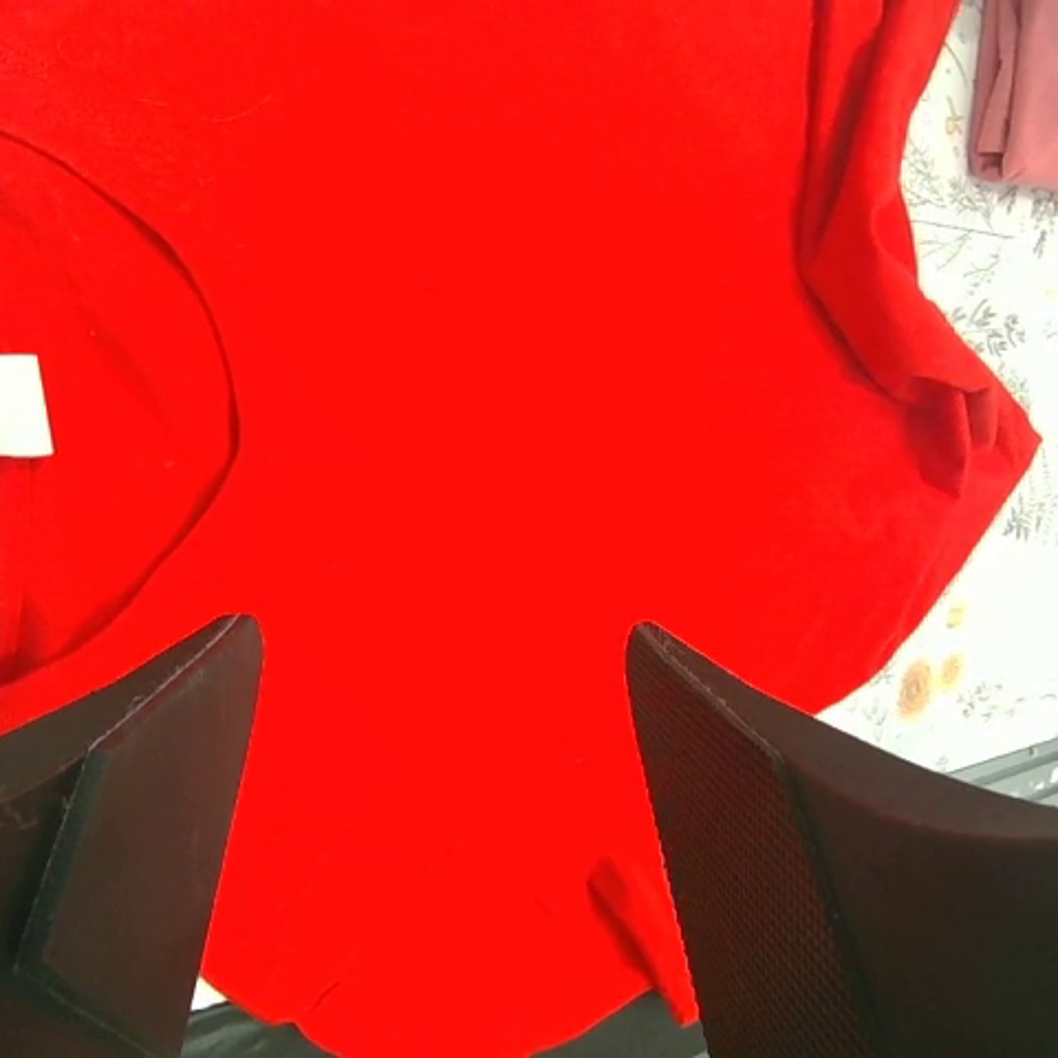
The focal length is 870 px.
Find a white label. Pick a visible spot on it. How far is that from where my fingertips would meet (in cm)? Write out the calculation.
Where the fingertips would meet: pixel (435, 641), depth: about 14.9 cm
White label: pixel (3, 380), depth: about 21.7 cm
Ahead = object depth - fingertip depth = 21.7 - 14.9 = 6.8 cm
Right of the fingertips: about -11.0 cm
Down from the fingertips: about -5.8 cm
Total distance = sqrt(ahead^2 + right^2 + down^2) = sqrt(6.8^2 + (-11.0)^2 + (-5.8)^2) = 14.2 cm
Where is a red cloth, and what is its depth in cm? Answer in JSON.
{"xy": [488, 336], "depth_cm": 30.4}
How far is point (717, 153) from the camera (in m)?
0.349
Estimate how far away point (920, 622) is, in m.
0.508
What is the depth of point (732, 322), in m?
0.371
